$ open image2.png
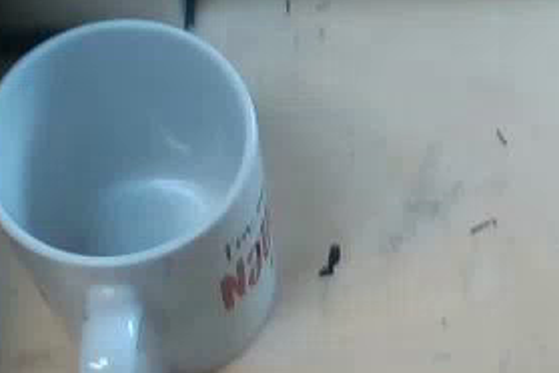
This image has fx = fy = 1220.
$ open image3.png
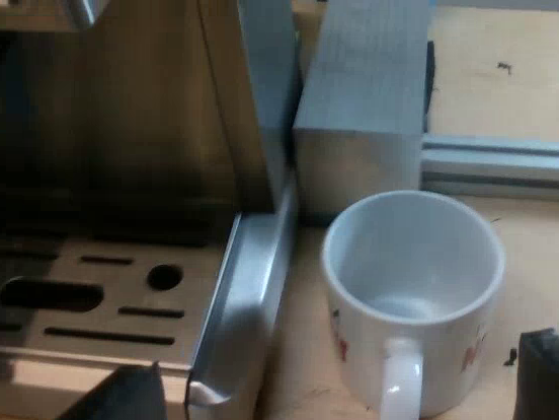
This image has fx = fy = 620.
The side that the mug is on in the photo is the right.
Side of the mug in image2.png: left.
